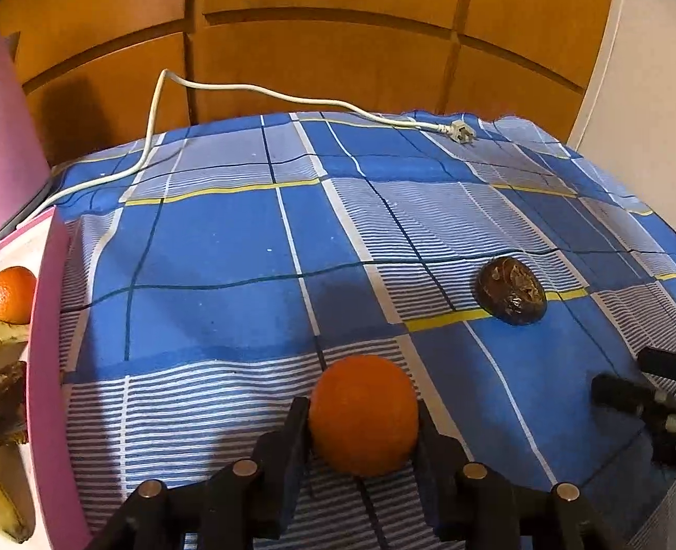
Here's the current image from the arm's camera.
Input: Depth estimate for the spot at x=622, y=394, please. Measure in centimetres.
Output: 10.3
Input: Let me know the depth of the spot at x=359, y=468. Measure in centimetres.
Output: 8.7
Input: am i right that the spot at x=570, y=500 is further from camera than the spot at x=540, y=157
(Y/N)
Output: N
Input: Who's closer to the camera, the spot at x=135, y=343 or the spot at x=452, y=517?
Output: spot at x=452, y=517
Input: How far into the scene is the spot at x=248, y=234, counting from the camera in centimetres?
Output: 20.3
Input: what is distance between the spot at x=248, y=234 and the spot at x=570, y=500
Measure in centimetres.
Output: 20.8
